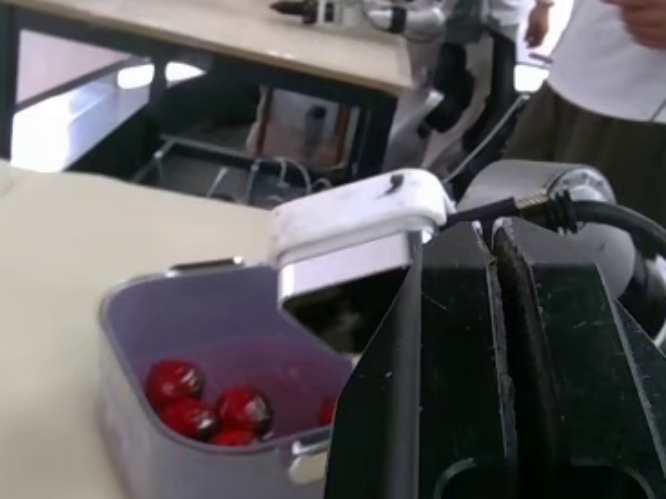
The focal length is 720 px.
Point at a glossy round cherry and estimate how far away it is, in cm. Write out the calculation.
Location: (245, 409)
Edge pixels: (217, 401), (272, 416)
Size in pixels = sqrt((272 - 217)^2 + (416 - 401)^2) = 57 px
Actual size ≈ 3.0 cm
Depth = focal length * actual size / size in pixels = 720 * 3.0 / 57 = 37.9 cm
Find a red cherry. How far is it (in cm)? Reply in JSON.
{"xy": [186, 416], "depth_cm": 36.0}
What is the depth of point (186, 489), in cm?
30.7
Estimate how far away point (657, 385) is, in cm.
6.6
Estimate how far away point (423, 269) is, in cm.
7.7
